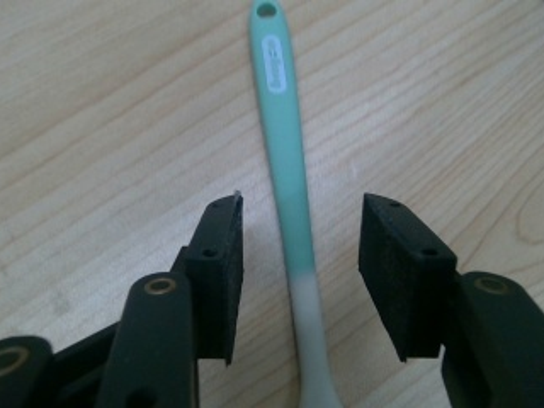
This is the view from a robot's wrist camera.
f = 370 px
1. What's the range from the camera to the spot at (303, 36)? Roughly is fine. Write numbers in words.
fifteen centimetres
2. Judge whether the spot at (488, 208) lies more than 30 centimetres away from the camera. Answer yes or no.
no
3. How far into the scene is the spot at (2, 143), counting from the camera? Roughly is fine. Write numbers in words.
thirteen centimetres
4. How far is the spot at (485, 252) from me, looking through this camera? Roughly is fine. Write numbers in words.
thirteen centimetres
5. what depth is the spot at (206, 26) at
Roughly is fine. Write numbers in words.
fifteen centimetres
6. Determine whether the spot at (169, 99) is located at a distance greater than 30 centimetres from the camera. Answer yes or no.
no
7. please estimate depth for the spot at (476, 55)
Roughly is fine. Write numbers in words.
fifteen centimetres
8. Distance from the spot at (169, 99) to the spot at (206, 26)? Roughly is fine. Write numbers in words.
three centimetres
